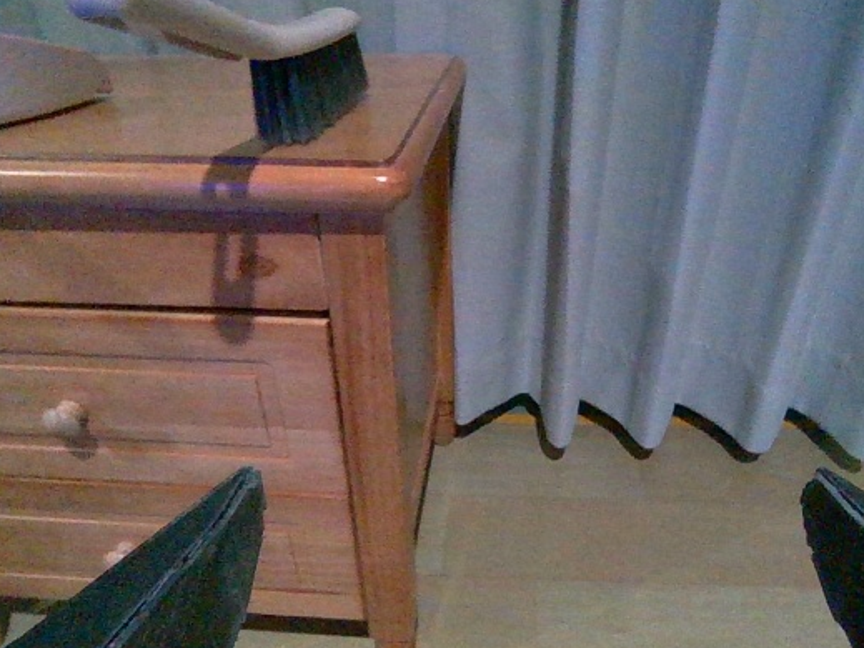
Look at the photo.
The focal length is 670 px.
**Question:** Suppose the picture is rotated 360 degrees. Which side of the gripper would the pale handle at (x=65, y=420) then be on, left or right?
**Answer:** Left

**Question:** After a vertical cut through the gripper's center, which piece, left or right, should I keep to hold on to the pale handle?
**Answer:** Left

